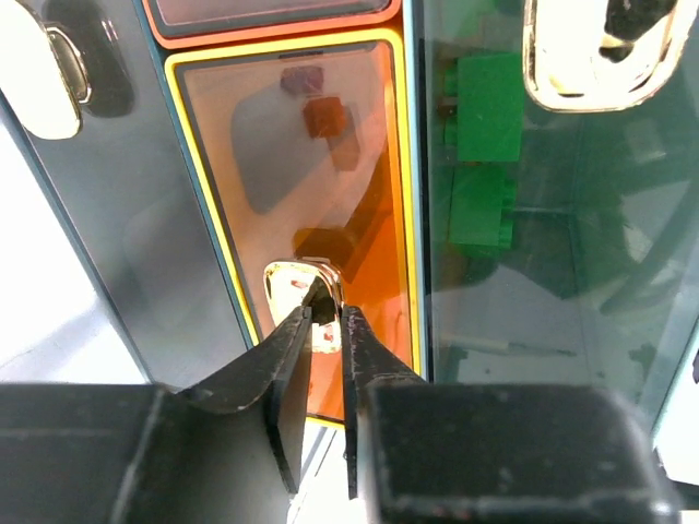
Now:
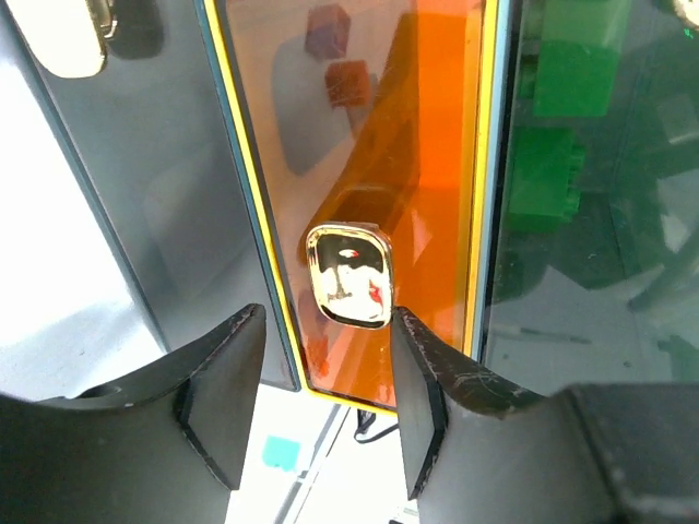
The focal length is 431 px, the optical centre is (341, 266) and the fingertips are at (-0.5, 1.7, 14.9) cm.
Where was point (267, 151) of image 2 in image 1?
[228, 196]
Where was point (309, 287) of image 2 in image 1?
[270, 316]
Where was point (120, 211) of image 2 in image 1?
[101, 251]
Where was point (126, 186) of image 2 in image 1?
[105, 228]
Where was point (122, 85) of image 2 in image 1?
[99, 141]
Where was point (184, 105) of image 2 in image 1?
[153, 157]
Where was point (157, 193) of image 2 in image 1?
[134, 234]
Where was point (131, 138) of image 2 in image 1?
[108, 186]
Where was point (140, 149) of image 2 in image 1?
[117, 195]
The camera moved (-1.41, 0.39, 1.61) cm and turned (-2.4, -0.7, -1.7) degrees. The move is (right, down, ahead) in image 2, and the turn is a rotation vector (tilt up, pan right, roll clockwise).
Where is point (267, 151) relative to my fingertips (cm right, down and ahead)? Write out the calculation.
Match in image 1: (228, 196)
Lens distortion: small
Without the rotation = (228, 196) rotated by (2.4, 0.7, 1.7) degrees = (235, 174)
Disparity in x = 235 − 267 = -32 px
Pixels from centre = 235 − 341 = -106 px
Depth = (focal length × move right − pixels from centre × move ahead) / disparity = (431 × (-1.41) − (-106) × 1.61) / (-32) = (-607.71 − (-170.66)) / (-32) = -437.05 / (-32) = 13.7 cm
Right of the camera = (x − centre x) × depth / focal length = (267 − 341) × 13.7 / 431 = -2.4 cm
Down from the camera = (y − centre y) × depth / focal length = (151 − 266) × 13.7 / 431 = -3.7 cm
Offset = (right, down, depth) − fingertips = (-2.4, -3.7, 13.7) − (-0.5, 1.7, 14.9) = (-1.9, -5.4, -1.2) cm
Is that point where the fingertips would close? no
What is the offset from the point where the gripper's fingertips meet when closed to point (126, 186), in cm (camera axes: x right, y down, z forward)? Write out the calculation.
Match in image 1: (105, 228)
Lens distortion: small
Without the rotation = (105, 228) rotated by (2.4, 0.7, 1.7) degrees = (112, 203)
Disparity in y = 203 − 186 = 17 px
Pixels from centre = 203 − 266 = -63 px
Depth = (focal length × move down − pixels from centre × move ahead) / disparity = (431 × 0.39 − (-63) × 1.61) / 17 = (168.09 − (-101.43)) / 17 = 269.52 / 17 = 15.9 cm
Right of the camera = (x − centre x) × depth / focal length = (126 − 341) × 15.9 / 431 = -7.9 cm
Down from the camera = (y − centre y) × depth / focal length = (186 − 266) × 15.9 / 431 = -3.0 cm
Offset = (right, down, depth) − fingertips = (-7.9, -3.0, 15.9) − (-0.5, 1.7, 14.9) = (-7.4, -4.7, 1.0) cm
Is that point where the fingertips would close? no
